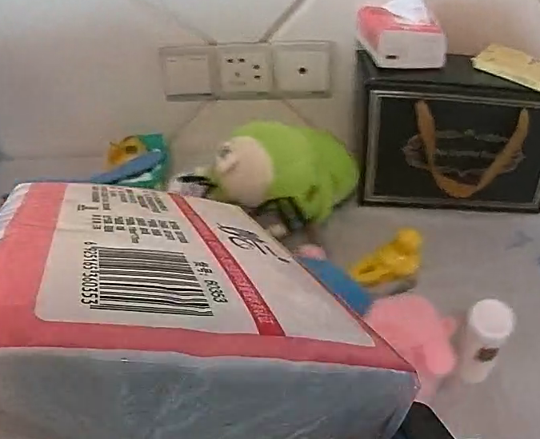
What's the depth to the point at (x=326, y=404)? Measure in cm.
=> Depth: 8.2 centimetres.
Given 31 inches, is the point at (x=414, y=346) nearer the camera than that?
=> yes
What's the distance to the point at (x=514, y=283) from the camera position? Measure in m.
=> 0.541 metres or so.
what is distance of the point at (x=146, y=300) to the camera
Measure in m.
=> Maybe 0.085 metres.
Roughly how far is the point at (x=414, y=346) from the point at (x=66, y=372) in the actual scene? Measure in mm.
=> roughly 364 millimetres
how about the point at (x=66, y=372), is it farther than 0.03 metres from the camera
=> yes
